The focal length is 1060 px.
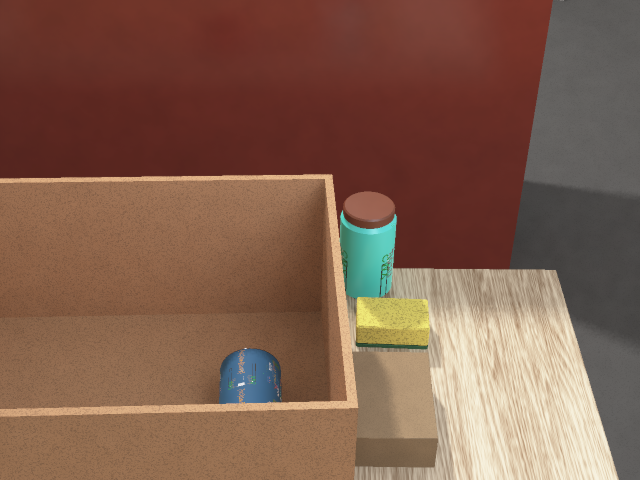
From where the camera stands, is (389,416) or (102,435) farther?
(389,416)

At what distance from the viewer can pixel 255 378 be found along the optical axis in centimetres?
123.8

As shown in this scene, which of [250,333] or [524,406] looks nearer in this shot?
[524,406]

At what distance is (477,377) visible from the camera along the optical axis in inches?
53.36

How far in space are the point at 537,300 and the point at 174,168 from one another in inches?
26.06

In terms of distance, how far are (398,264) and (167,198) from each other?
69.0 cm

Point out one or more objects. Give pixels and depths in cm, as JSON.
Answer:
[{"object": "sponge", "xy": [392, 323], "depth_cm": 138.0}]

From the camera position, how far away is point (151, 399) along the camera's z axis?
1.31 meters

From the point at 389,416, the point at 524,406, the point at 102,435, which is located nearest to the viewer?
the point at 102,435

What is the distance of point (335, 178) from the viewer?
1.80 m

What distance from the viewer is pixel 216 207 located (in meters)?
1.33

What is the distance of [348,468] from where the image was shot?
3.469 feet

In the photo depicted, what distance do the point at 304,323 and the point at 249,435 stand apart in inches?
16.36

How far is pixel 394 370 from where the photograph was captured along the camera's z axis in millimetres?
1291

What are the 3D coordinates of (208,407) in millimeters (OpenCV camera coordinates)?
(-105, 158, 1003)

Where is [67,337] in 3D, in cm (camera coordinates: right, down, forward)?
(-33.2, 12.8, 139.6)

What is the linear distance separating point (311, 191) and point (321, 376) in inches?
9.24

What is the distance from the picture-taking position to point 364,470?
122.9 centimetres
